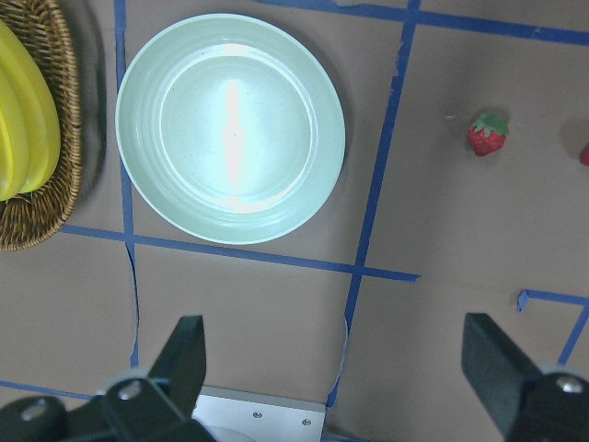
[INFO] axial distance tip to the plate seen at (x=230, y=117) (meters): 0.24
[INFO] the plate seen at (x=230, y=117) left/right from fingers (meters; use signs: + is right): -0.08
